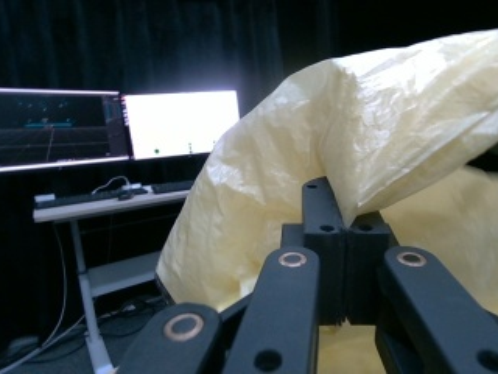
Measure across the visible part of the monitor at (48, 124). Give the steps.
Physical span ≈ 33.7 cm
Endpoints: (48, 91), (48, 167)
Apparent span = 167 - 91 = 76 px
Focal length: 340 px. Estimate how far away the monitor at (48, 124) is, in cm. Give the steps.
Distance = focal length · physical span / apparent span = 340 · 33.7 / 76 = 150.8 cm
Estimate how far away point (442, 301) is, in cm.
6.0
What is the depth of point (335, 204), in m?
0.10
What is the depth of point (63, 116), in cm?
151.6
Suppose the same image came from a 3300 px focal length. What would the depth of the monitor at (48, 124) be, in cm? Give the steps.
Distance = focal length · physical span / apparent span = 3300 · 33.7 / 76 = 1463.3 cm
